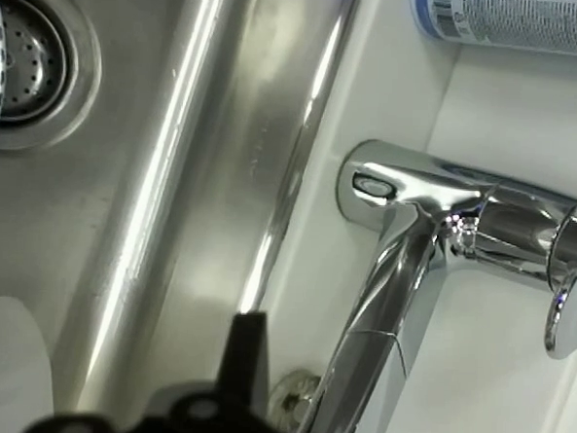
Question: Which sits closer to the camera, the chrome faucet near (514, 225) or the spot at pixel (130, 213), in this frame?
Answer: the chrome faucet near (514, 225)

Question: How far into the scene is the spot at pixel (241, 40), counting from the camera?
Answer: 50.1 centimeters

Question: Measure the straight-line distance from the chrome faucet near (514, 225) to the spot at pixel (241, 40).
Answer: 23.3 centimeters

Question: Depth reading at the spot at pixel (328, 106)?
Answer: 45.3 centimeters

